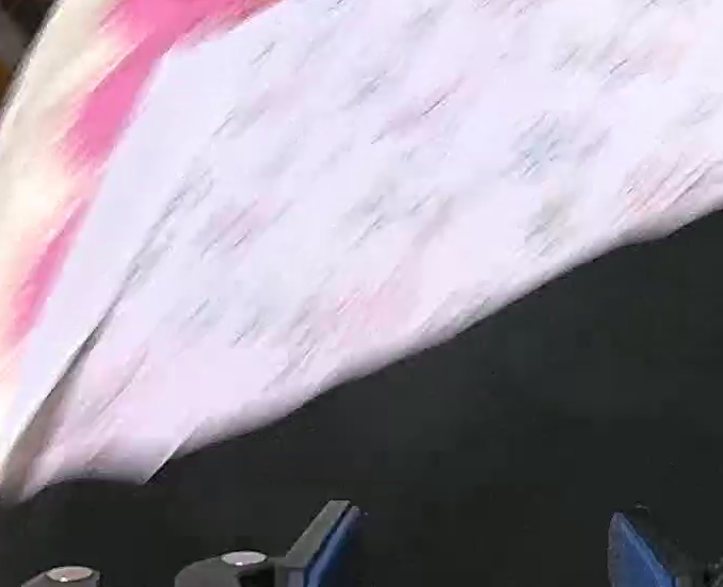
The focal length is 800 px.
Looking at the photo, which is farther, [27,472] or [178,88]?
[178,88]

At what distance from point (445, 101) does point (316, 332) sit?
13.0cm

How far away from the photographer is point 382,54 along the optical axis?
38.4 cm

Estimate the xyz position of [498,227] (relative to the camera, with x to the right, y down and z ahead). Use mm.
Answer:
(46, -23, 266)

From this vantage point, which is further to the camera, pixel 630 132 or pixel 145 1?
pixel 145 1

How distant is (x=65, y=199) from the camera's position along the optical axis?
0.388 meters

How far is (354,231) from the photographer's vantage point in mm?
291

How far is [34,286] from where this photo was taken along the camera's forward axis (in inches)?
13.23

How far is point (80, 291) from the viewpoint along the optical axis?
0.320 m

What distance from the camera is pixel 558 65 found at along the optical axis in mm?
327

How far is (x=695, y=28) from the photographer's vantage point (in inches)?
12.44

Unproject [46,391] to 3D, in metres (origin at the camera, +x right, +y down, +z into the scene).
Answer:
(-0.118, 0.035, 0.276)

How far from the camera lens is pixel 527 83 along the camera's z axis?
324mm

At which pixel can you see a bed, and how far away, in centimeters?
[581, 45], 33.3 centimeters

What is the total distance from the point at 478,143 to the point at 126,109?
0.238 meters

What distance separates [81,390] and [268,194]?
0.366 ft
